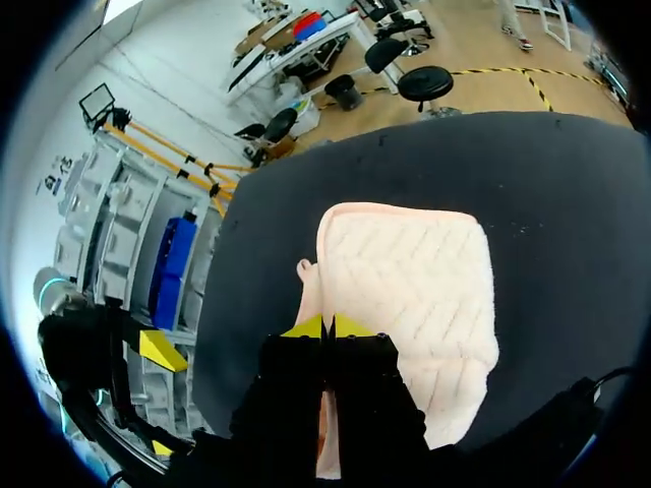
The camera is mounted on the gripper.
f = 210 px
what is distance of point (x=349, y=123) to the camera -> 157.2 centimeters.
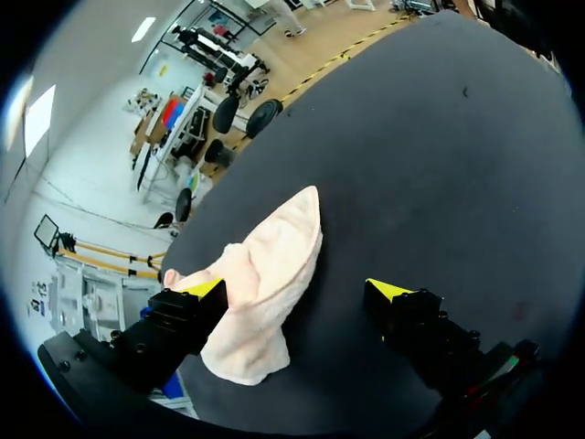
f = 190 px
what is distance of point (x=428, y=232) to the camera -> 13.9 centimeters.
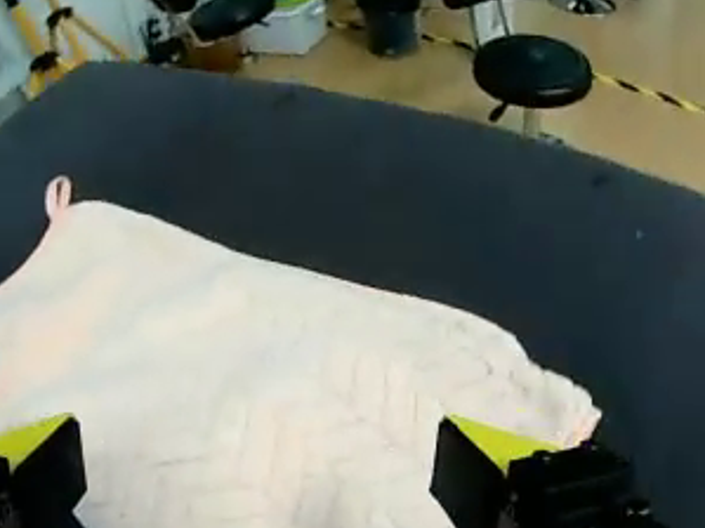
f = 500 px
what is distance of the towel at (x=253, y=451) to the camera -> 19.5 centimeters.
